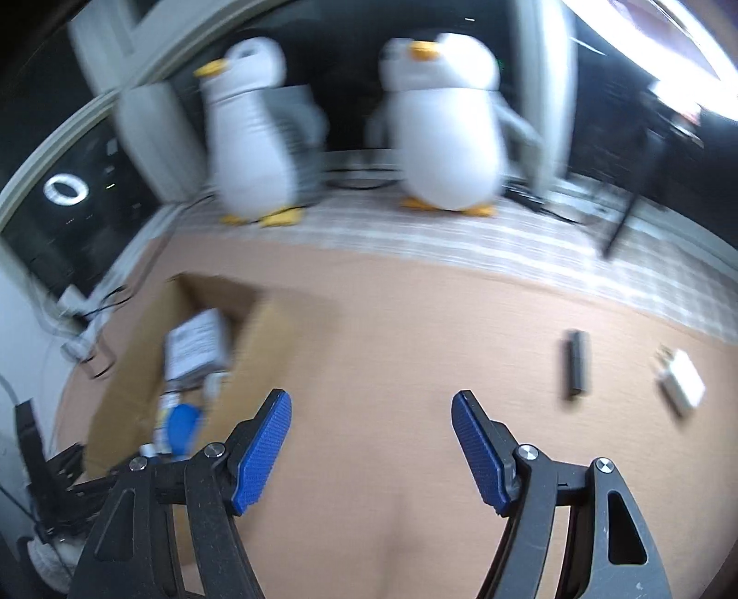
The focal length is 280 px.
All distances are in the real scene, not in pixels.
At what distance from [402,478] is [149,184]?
2.545ft

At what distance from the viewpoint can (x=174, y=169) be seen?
479 millimetres

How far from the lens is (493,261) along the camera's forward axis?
259mm

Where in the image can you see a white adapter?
(681, 380)

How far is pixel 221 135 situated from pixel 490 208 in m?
0.362

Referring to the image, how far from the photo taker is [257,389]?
207 mm

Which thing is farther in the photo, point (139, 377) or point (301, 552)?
point (139, 377)

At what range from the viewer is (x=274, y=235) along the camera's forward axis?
36.1 centimetres

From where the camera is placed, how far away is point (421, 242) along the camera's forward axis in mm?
293

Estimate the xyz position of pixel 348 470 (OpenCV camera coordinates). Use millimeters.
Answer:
(-16, 110, 187)

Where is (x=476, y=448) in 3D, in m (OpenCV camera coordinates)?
(0.035, 0.043, 0.083)

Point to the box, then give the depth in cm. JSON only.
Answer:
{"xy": [258, 332], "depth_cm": 19.6}

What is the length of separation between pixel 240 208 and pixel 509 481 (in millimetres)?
430

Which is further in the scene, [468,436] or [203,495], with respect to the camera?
[468,436]

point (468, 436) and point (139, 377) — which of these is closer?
point (468, 436)

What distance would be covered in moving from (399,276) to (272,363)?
0.142 metres

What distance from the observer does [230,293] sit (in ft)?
0.813

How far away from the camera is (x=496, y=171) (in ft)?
0.814

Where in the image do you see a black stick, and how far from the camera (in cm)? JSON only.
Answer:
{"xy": [577, 364], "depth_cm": 17.3}

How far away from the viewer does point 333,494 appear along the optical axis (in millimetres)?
178
